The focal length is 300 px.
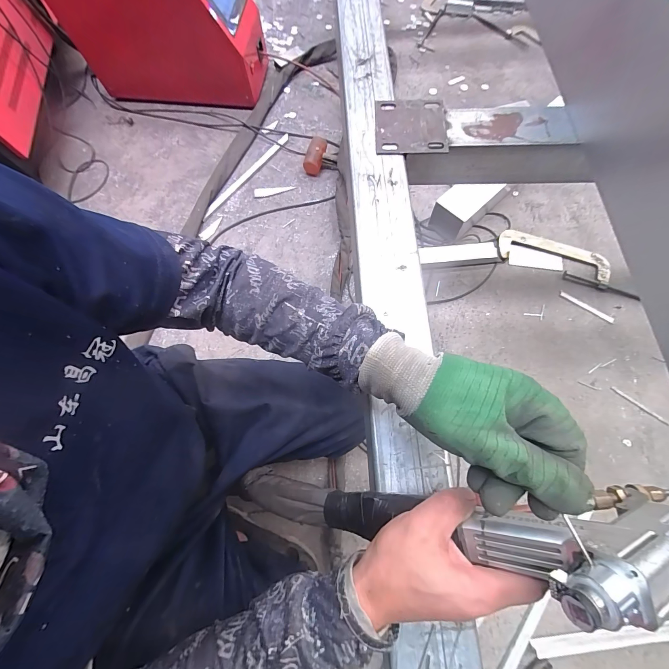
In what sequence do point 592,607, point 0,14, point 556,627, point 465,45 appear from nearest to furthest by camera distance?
1. point 592,607
2. point 556,627
3. point 0,14
4. point 465,45

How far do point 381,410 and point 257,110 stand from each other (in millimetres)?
1274

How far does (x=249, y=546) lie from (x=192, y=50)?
1.50 metres

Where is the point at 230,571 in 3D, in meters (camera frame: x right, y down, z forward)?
(-0.132, 0.301, 0.387)

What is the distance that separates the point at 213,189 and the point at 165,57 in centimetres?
53.2

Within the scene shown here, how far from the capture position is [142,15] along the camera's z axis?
3.275 feet

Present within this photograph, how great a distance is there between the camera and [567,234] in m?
0.95

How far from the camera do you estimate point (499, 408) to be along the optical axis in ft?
0.63

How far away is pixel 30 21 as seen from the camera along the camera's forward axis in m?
0.99

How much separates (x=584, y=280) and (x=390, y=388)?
991 millimetres

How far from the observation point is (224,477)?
1.448 ft

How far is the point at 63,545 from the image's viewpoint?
0.700 ft

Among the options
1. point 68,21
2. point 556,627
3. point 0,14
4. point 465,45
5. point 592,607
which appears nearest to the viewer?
point 592,607

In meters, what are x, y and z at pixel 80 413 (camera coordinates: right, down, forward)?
(-0.191, 0.059, 0.228)

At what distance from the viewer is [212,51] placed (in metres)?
1.01

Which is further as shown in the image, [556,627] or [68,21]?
[68,21]

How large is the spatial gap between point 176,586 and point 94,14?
5.464 ft

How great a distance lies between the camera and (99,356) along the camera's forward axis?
0.22 metres

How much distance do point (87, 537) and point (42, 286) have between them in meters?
0.19

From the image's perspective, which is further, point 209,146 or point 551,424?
point 209,146

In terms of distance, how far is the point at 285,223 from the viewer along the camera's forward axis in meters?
0.99

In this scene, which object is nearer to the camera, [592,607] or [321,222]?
[592,607]

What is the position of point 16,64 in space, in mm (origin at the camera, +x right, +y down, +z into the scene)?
(-1004, -855, 959)
